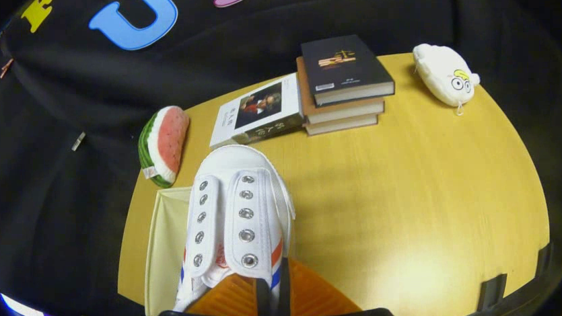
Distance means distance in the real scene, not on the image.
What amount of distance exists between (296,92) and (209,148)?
30.6cm

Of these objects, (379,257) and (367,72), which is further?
(367,72)

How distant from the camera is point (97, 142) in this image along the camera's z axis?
0.774 meters

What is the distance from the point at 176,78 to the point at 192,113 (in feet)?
0.569

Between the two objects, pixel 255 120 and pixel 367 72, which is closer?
pixel 367 72

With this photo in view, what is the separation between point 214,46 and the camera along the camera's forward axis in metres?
0.643

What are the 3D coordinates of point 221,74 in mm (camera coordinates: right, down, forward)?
(-217, -359, 751)

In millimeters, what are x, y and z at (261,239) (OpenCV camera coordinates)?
(-12, 57, 128)

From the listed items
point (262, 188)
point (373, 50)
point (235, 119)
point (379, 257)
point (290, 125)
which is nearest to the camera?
point (262, 188)

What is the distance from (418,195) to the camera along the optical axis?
34.2cm

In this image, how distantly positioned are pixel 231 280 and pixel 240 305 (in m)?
0.025

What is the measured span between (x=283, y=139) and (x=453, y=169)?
0.394 meters

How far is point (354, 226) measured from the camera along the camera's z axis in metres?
0.361

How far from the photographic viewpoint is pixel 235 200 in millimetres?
147

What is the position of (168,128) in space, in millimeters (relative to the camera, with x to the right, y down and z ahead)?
(-331, -104, 590)

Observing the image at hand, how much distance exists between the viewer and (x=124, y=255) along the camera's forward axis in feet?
1.670

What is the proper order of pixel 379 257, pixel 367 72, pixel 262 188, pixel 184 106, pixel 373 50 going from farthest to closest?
pixel 184 106 → pixel 373 50 → pixel 367 72 → pixel 379 257 → pixel 262 188

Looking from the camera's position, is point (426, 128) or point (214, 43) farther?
point (214, 43)

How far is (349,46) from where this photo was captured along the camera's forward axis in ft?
1.596

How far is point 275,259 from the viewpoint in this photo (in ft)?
0.397

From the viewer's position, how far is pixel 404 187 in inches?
14.28

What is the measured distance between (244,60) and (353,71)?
451mm

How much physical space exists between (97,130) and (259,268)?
106.8cm
